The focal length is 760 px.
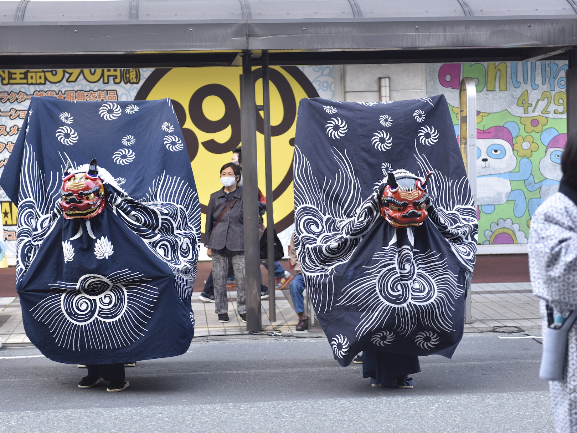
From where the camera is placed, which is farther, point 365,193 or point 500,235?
point 500,235

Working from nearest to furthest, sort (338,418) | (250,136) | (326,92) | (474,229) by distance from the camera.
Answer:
(338,418) < (474,229) < (250,136) < (326,92)

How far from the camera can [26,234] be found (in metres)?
5.70

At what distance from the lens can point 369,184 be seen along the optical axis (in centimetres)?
576

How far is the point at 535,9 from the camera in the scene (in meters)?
8.51

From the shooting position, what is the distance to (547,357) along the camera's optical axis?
287 cm

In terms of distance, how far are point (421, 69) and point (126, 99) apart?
4932 millimetres

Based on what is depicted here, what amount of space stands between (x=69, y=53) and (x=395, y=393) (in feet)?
14.3

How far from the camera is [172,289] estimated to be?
5.54 metres

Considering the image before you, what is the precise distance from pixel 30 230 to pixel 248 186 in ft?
8.46

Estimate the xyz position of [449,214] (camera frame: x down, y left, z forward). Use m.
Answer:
(-0.01, -1.20, 5.70)

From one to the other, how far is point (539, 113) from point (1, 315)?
30.2ft

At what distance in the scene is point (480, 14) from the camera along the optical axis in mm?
8608

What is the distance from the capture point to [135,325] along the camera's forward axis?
5.49 m

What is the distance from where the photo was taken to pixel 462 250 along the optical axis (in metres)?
5.61

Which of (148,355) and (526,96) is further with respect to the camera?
(526,96)

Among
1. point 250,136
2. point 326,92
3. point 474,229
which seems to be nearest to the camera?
point 474,229

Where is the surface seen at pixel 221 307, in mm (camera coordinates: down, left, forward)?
(1001, 736, 8307)

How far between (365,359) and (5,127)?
859 cm

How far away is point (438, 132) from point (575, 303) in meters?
3.34

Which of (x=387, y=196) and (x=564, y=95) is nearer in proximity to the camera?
(x=387, y=196)

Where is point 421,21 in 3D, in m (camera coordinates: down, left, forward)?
(-1.92, -1.31, 7.50)

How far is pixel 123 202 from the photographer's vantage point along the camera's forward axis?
18.3 feet
